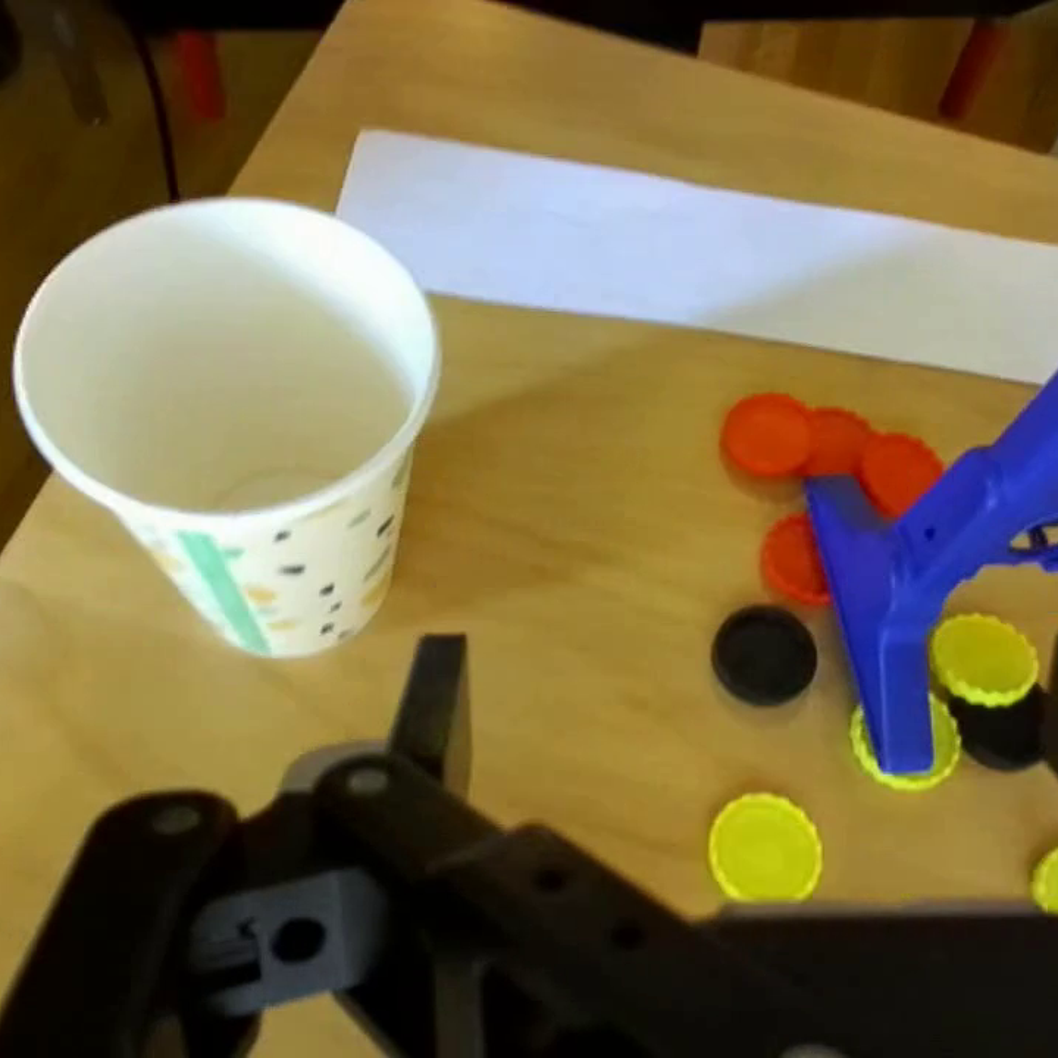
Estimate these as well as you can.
### Please report the distance between the lens and the yellow disc at 764,848.
11.7 inches

### Let me know the depth of the white cup.
11.6 inches

### Calculate the distance from the white strip at 731,257 to the black disc at 764,657.
6.4 inches

### what depth is the white strip at
15.9 inches

